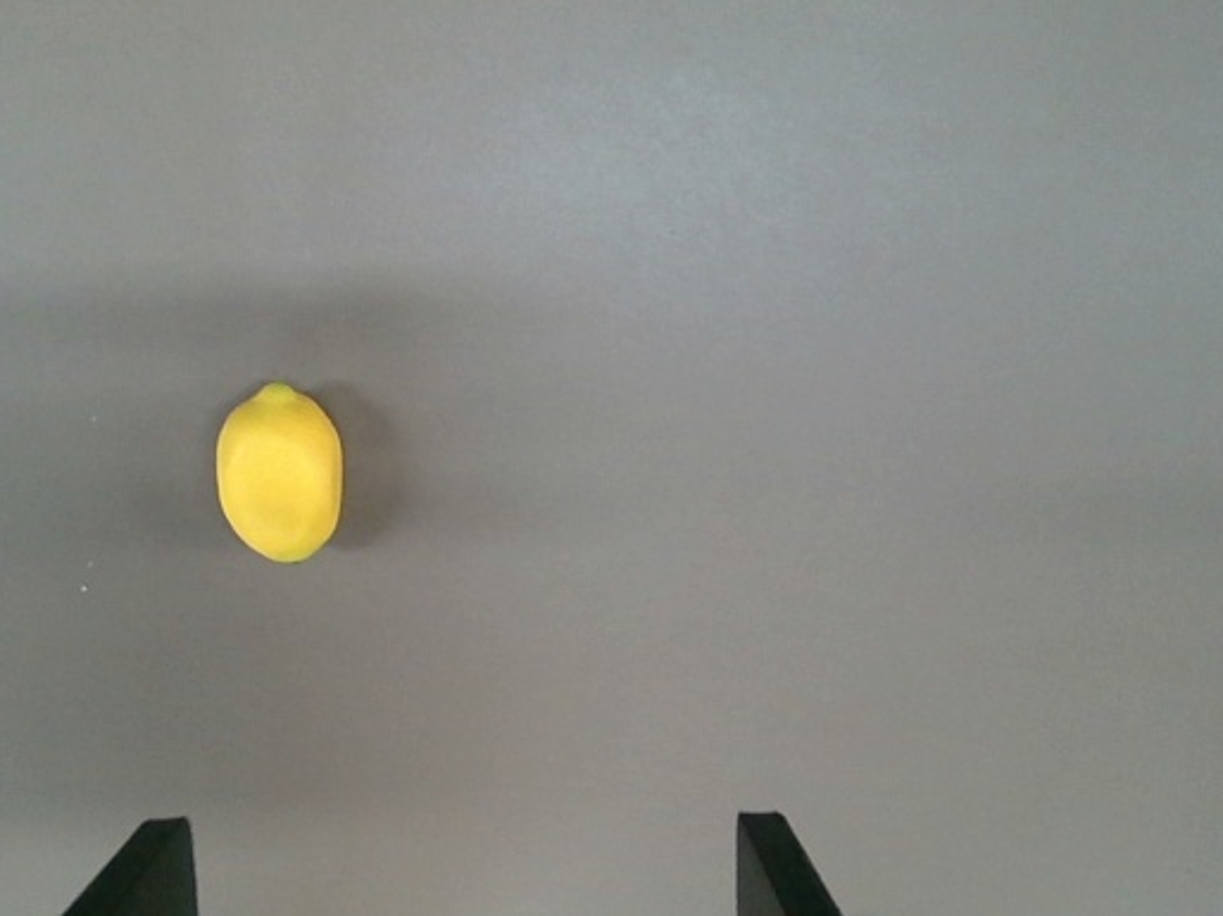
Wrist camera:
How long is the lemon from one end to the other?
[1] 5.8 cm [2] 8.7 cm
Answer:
2
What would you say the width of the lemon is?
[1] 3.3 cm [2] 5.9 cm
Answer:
2
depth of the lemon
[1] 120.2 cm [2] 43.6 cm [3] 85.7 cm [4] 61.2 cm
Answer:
2
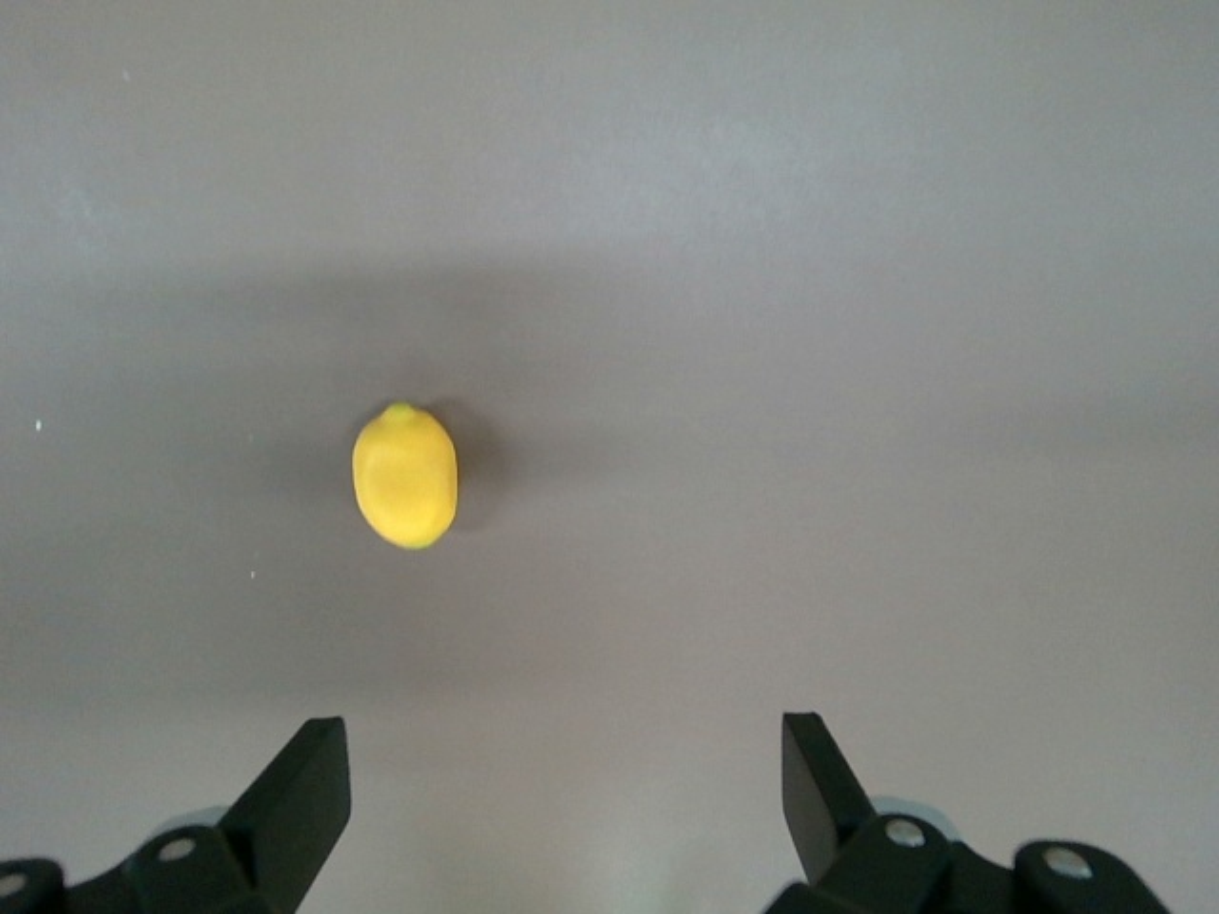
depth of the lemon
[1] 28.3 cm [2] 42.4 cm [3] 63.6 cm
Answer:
2
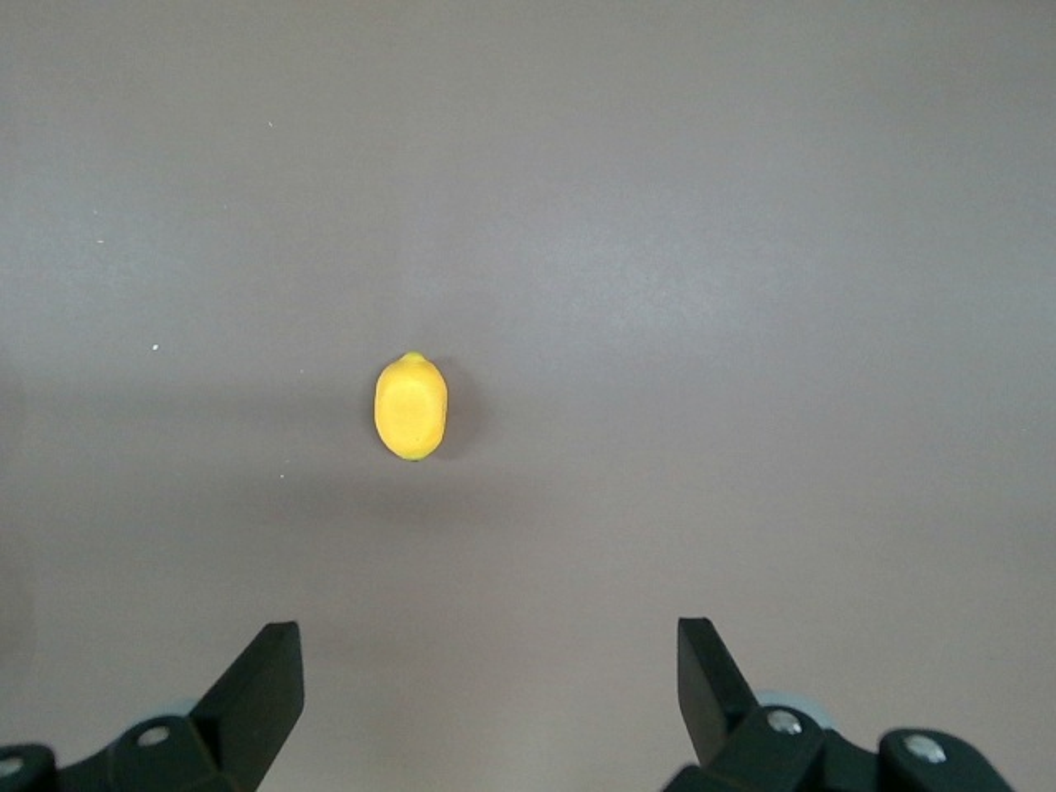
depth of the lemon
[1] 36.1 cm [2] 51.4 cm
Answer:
2
